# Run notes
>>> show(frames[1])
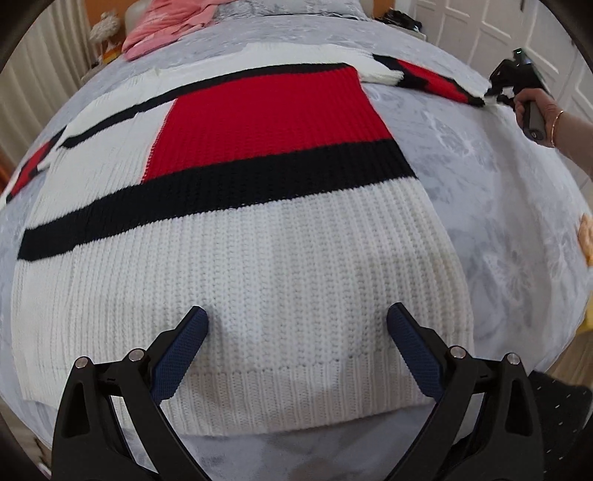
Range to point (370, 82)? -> 25.6 centimeters
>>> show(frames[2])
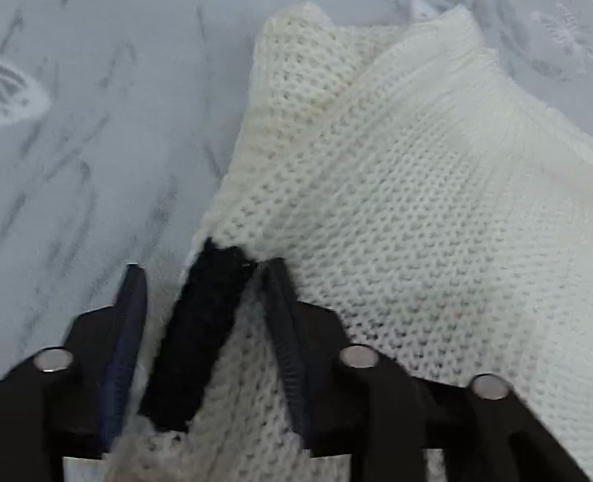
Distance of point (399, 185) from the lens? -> 14.3 centimeters
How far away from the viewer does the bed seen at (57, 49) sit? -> 14.3 centimeters
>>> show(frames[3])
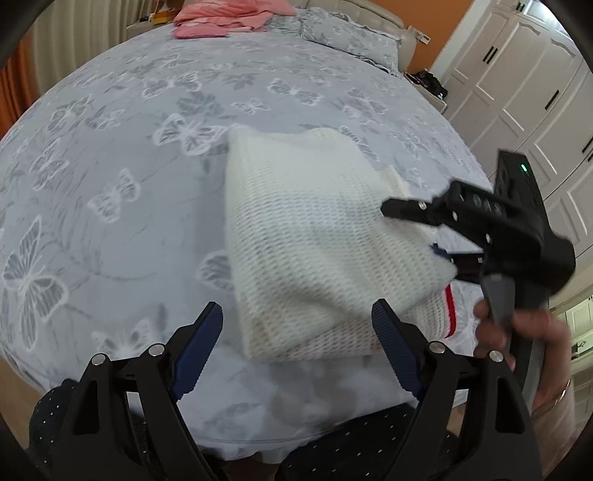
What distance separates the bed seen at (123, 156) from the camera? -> 23.4 centimeters
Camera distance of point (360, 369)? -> 19.5 centimeters
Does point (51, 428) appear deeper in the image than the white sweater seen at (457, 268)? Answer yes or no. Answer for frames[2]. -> no
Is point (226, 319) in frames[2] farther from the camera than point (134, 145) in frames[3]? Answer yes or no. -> no
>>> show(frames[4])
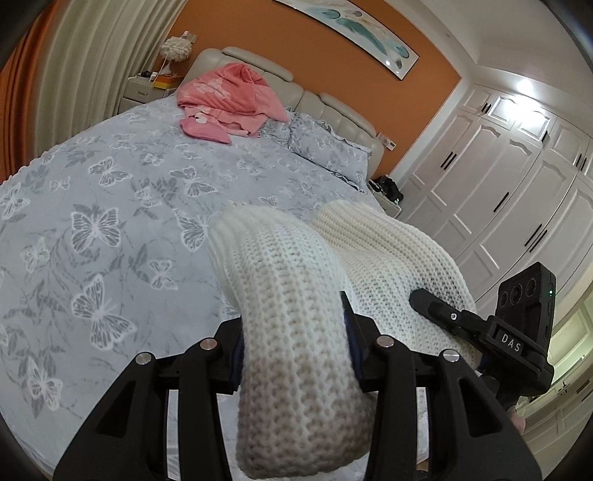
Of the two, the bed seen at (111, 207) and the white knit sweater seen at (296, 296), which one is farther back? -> the bed
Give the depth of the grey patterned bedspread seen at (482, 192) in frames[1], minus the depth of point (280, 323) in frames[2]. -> 6.2 centimeters
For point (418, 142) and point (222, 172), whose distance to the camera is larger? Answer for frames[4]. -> point (418, 142)
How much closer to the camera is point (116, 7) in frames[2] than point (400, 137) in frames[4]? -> 194.7 centimeters
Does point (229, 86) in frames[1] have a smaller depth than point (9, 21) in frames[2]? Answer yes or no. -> no
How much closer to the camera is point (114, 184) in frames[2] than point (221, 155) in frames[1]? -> 2.3 centimeters
